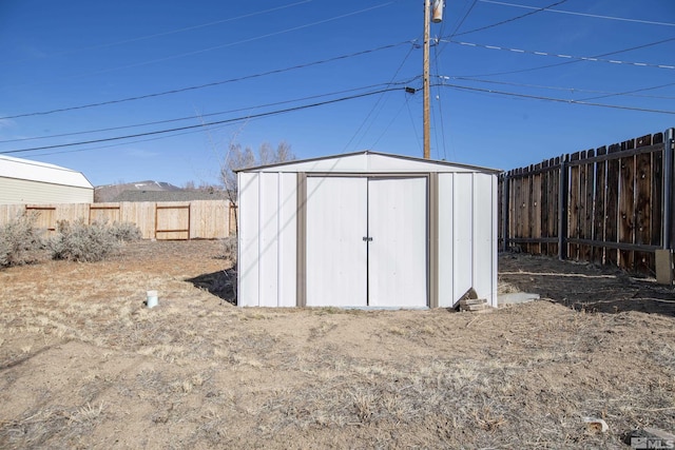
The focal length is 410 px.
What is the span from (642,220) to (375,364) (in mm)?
5729

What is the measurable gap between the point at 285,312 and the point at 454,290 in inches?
104

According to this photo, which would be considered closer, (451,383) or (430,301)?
(451,383)

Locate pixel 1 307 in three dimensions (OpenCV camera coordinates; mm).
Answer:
(-5458, 1337, 6625)

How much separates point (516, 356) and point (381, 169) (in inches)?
138

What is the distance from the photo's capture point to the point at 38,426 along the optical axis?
9.46 feet

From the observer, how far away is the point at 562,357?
12.7 feet

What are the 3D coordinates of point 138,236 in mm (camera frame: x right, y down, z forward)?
(-9934, 580, 20375)

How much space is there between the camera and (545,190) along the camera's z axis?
10.0m

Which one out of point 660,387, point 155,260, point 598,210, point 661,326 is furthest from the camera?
point 155,260

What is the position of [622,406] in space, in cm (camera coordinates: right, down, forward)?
(200, 127, 285)

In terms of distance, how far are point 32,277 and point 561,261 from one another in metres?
12.3

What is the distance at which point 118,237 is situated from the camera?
17984 millimetres

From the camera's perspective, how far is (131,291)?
8.04 m

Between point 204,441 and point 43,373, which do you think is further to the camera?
point 43,373

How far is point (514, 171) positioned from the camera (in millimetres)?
11594

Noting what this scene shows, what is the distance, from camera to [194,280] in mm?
9336

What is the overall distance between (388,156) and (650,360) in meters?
4.19

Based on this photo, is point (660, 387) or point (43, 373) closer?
point (660, 387)

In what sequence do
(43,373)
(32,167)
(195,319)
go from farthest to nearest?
(32,167) → (195,319) → (43,373)

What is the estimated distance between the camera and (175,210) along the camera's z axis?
68.7 ft

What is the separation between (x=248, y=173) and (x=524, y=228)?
798cm

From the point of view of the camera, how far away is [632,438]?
243cm
